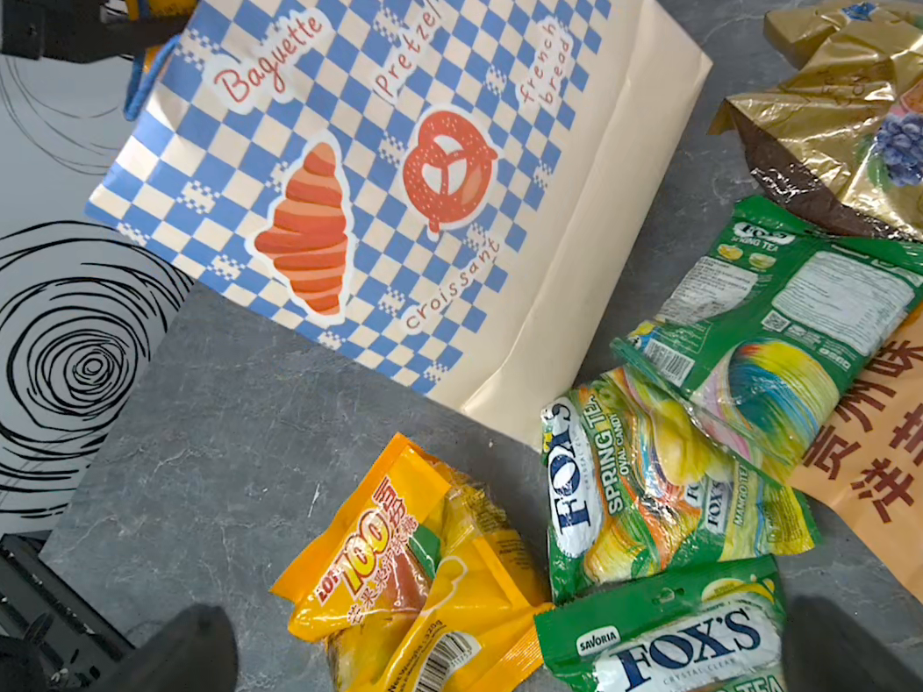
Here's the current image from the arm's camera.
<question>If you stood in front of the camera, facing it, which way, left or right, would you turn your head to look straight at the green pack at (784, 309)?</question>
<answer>left</answer>
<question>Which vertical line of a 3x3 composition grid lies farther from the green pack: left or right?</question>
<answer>left</answer>
